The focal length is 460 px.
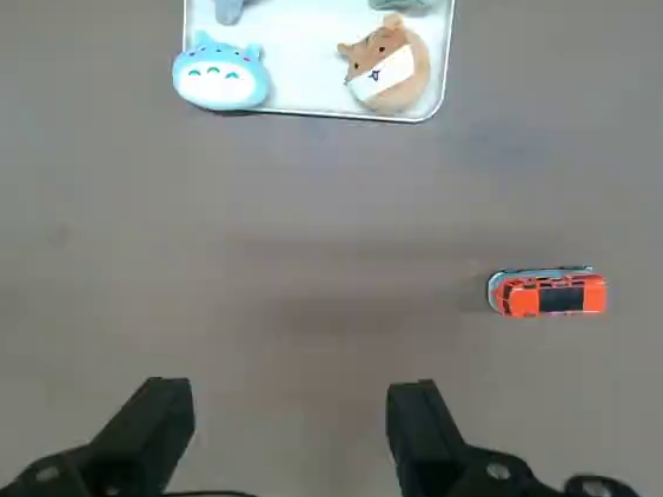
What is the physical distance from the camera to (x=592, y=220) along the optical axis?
1.815 ft

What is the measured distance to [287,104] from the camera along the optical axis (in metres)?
0.536

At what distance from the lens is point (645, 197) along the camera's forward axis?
54.6cm

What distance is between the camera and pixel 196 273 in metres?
0.578

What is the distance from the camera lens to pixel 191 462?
62.7cm

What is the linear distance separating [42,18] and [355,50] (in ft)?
1.223

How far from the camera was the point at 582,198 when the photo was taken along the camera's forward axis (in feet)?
1.799

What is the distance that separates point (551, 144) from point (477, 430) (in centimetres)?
37.8

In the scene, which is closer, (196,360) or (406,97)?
(406,97)

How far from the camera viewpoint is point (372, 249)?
566 millimetres

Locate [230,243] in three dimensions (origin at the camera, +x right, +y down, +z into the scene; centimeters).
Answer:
(-12.7, -0.7, 56.9)

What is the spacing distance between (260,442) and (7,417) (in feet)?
1.172

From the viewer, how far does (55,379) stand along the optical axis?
0.611m

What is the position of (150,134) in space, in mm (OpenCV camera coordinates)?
(-221, -139, 548)

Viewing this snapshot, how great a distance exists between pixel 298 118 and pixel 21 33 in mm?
345

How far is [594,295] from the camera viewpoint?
1.705 ft

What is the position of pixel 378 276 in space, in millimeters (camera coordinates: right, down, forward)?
(59, 35, 573)

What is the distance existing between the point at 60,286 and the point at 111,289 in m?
0.068

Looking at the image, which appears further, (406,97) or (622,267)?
(622,267)

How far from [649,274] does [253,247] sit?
1.606 feet

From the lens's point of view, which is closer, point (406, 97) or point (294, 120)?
point (406, 97)
